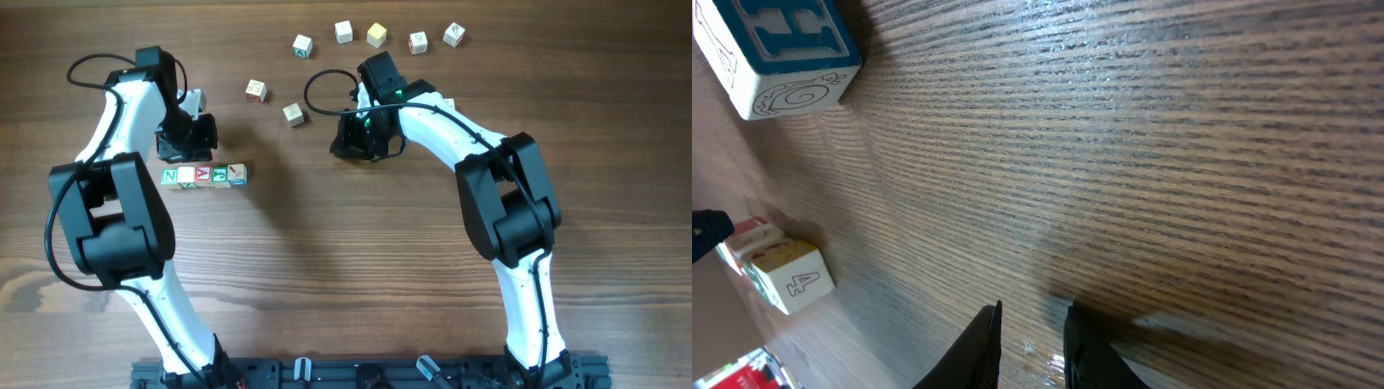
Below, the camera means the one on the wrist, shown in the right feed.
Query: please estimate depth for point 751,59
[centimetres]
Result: 8.8
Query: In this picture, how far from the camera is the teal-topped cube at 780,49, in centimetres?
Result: 9.3
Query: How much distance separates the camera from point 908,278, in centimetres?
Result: 15.2
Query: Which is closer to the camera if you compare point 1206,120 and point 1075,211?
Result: point 1206,120
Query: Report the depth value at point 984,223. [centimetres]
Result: 10.4
